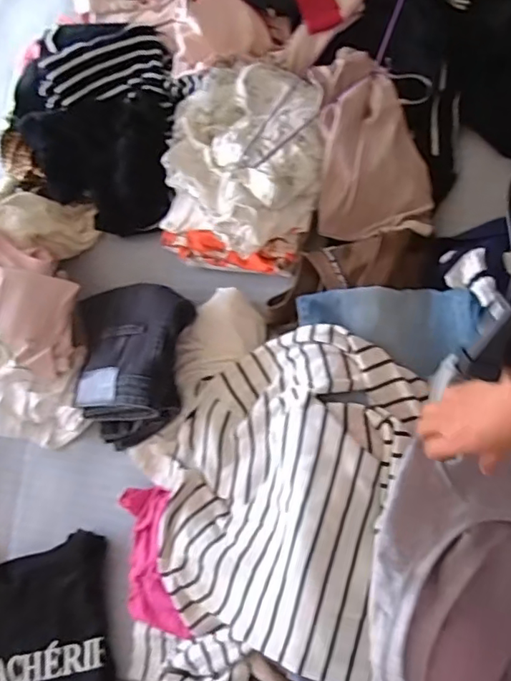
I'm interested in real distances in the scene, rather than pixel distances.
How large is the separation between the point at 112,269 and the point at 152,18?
15.51 inches

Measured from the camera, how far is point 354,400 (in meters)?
0.617

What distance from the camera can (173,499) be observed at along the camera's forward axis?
2.388 feet

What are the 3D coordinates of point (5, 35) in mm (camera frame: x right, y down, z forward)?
(-465, -578, 1067)

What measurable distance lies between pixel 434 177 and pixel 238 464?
0.460m

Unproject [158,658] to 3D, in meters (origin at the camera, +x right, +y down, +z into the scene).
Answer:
(-0.120, 0.412, 0.718)

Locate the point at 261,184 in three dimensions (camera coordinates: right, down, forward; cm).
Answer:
(1.2, -20.1, 69.7)

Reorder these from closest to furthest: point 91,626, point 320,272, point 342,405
1. point 342,405
2. point 320,272
3. point 91,626

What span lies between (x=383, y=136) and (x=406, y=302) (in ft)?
0.705

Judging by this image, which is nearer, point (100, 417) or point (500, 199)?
point (500, 199)

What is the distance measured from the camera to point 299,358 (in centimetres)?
66.2

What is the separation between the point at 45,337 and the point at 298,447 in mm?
432

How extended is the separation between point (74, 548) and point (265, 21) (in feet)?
2.648

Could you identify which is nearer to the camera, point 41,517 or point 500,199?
point 500,199

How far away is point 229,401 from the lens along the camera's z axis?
703 mm

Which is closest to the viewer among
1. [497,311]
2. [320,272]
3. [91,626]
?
[497,311]

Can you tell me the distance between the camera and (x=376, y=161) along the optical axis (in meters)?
0.670

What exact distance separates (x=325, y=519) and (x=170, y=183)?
505 millimetres

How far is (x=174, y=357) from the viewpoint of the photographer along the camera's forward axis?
75.9 cm

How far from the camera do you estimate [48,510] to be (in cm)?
83.1

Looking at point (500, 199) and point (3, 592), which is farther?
point (3, 592)

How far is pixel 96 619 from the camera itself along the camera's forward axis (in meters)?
0.761

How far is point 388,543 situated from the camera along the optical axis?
0.498 m
